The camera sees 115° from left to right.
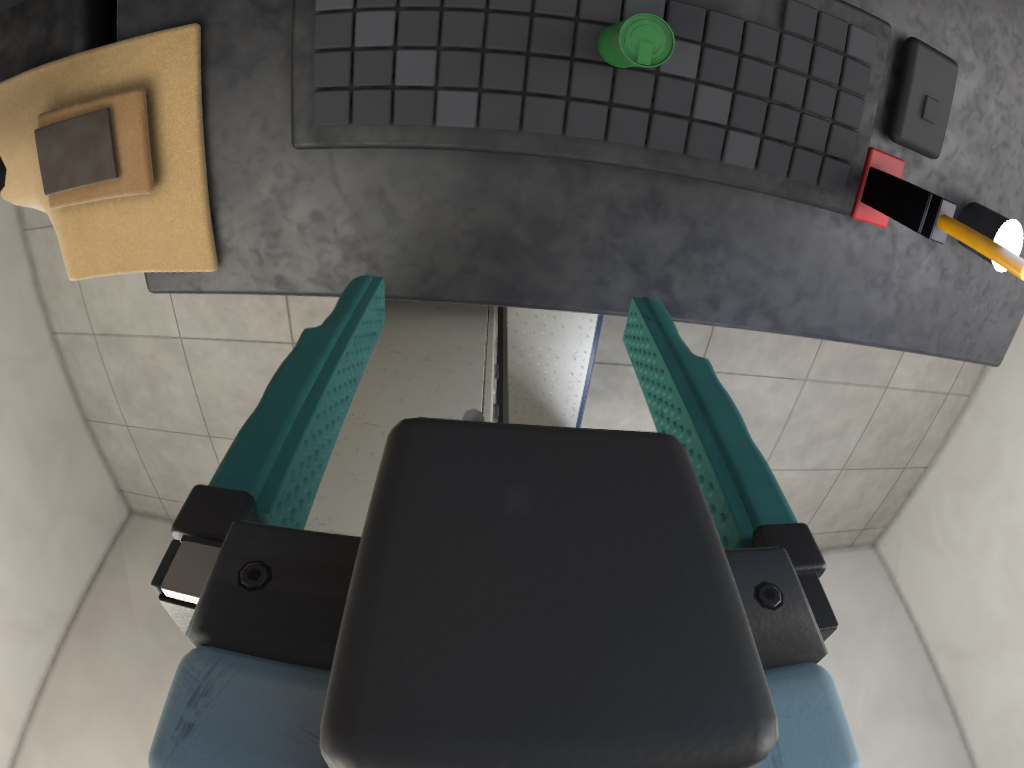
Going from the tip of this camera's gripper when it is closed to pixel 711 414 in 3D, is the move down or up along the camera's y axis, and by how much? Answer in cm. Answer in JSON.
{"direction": "down", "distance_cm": 3.2}

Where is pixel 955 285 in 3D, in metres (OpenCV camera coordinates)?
(0.855, -0.190, 0.712)

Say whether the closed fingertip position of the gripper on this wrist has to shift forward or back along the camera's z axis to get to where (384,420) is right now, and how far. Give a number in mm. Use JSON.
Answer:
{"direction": "forward", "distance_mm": 445}

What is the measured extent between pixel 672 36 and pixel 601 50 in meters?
0.120

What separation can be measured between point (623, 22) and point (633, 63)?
1.77 inches

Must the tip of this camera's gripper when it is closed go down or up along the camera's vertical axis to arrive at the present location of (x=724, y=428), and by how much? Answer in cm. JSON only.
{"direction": "down", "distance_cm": 3.5}

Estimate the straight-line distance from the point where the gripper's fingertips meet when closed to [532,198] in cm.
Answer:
54.0

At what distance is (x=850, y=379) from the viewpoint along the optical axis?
1.857 metres

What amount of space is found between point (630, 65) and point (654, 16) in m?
0.068

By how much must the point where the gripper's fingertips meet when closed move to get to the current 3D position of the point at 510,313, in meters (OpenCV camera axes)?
(-0.003, -0.184, 1.341)

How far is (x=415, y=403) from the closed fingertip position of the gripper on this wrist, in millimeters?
497

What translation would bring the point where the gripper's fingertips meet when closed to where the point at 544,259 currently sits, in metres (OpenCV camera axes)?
(0.047, -0.151, 0.541)

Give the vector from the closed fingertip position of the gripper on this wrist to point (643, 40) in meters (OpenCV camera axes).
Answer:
(0.131, -0.314, 0.247)

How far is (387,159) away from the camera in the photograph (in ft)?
2.035

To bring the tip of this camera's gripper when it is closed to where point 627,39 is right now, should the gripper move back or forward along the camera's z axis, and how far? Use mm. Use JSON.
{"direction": "forward", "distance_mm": 248}

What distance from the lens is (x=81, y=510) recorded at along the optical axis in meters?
1.869

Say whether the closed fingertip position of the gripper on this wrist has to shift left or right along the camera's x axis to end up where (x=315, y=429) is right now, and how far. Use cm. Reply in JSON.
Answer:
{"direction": "left", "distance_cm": 3.9}

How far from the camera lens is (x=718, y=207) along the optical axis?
660mm

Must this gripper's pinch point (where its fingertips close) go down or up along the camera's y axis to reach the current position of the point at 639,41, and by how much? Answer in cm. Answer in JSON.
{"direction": "up", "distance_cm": 31.2}

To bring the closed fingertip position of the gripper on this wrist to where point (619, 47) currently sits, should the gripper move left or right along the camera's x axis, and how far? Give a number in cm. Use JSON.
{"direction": "right", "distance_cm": 10.8}
